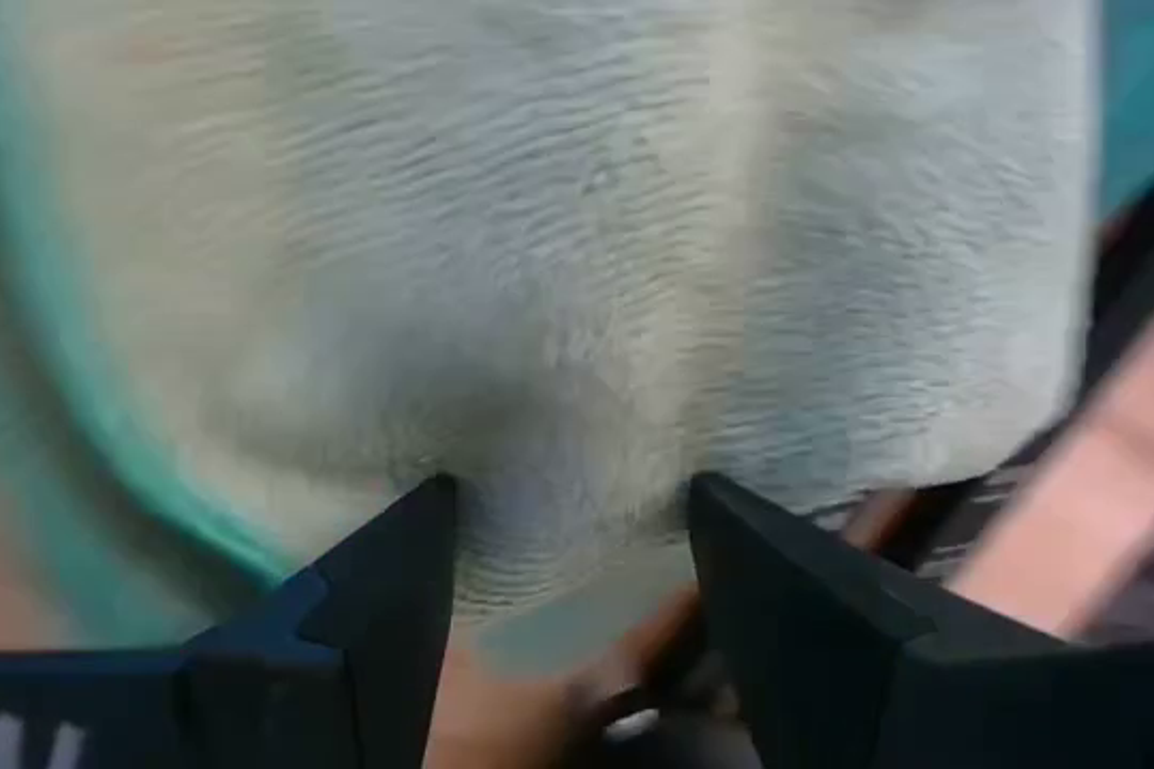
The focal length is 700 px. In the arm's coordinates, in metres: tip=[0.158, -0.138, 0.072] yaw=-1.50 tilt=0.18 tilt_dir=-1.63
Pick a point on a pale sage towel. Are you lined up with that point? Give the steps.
Pale sage towel: at (558, 503)
Spot straight below the gripper: (568, 478)
Error right in the image ≈ -0.002 m
Error up in the image ≈ -0.005 m
Image right, in the arm's axes = (cos(yaw), sin(yaw)) = (cos(-1.50), sin(-1.50)) = (0.071, -0.997)
Image up, in the arm's axes = (-sin(yaw), cos(yaw)) = (0.997, 0.071)
Move = error right × image right + error up × image up = -0.002 × (0.071, -0.997) + (-0.005) × (0.997, 0.071) = (-0.005, 0.002) m
Goal = tip + move = (0.158, -0.138) + (-0.005, 0.002) = (0.153, -0.136) m
Length of the move = √((-0.005)² + 0.002²) = 0.005 m
Lined up (within 0.02 m)? 0.005 < 0.02, so yes
